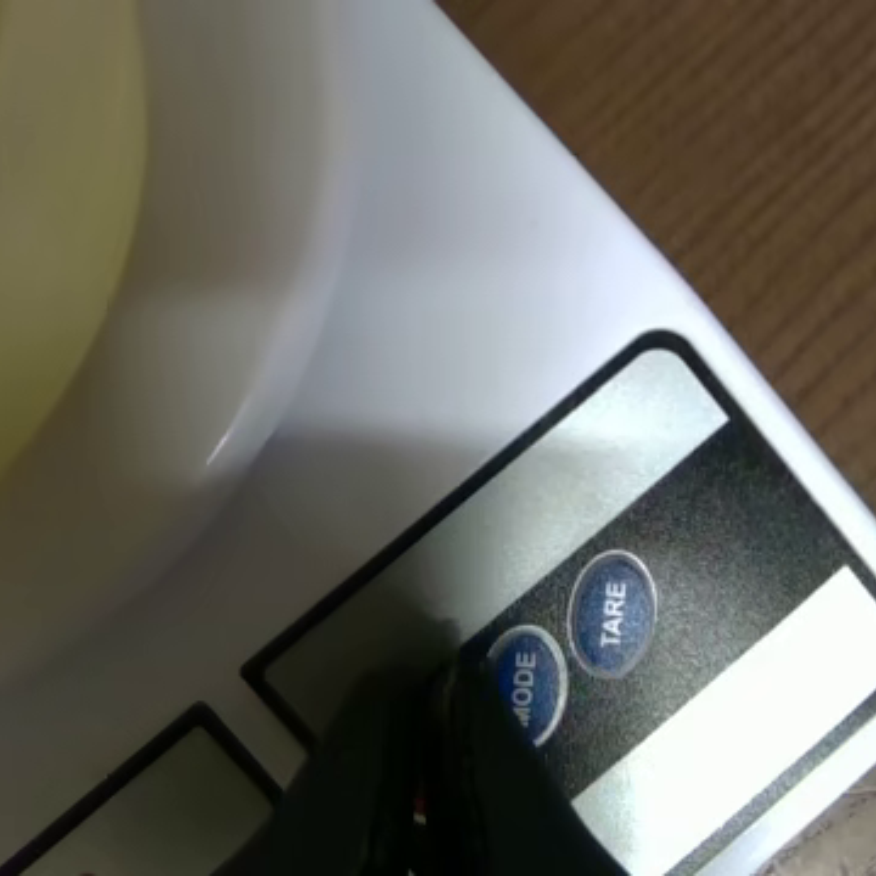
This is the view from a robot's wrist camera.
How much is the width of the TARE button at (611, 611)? 0.01 meters
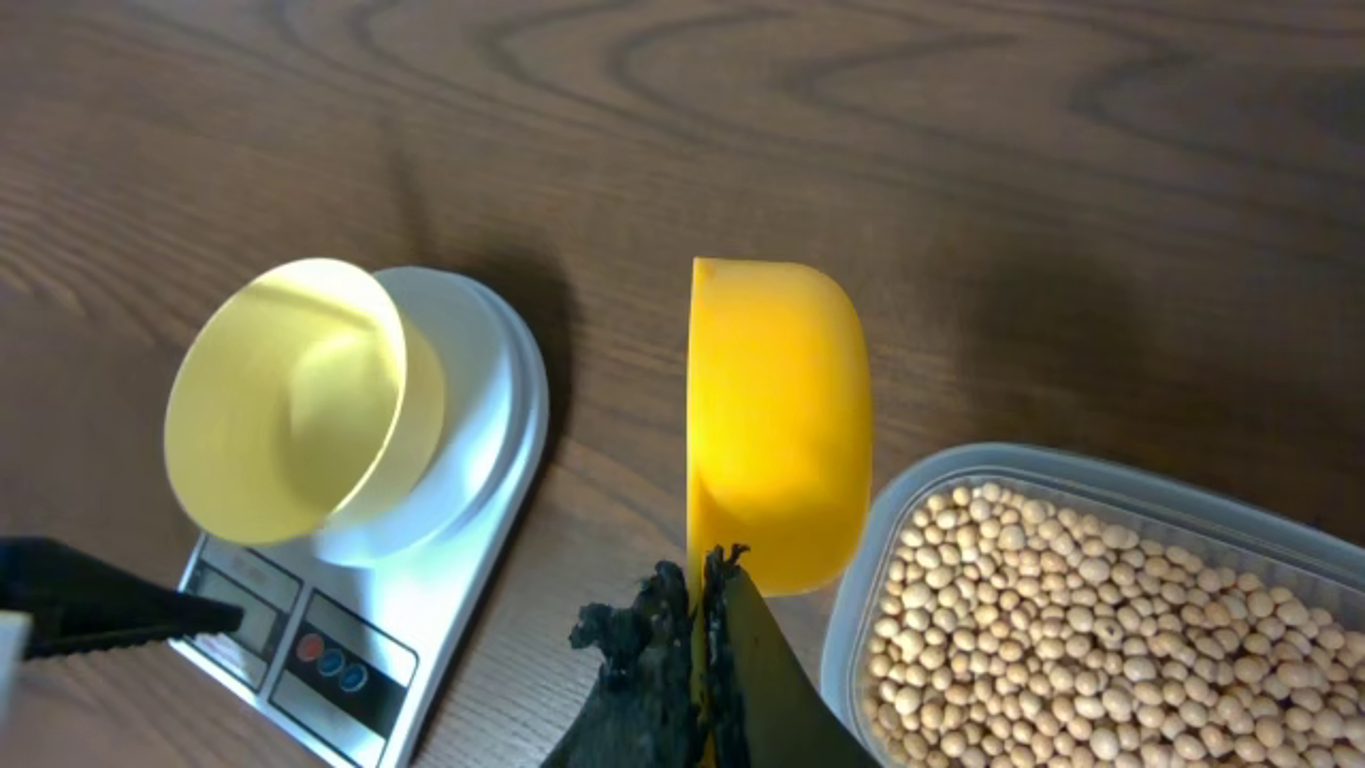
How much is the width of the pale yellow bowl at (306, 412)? 0.12 meters
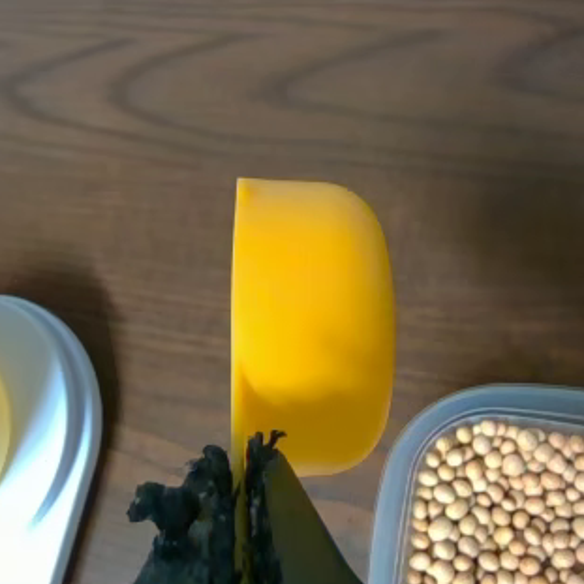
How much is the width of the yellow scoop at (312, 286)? 0.03 meters
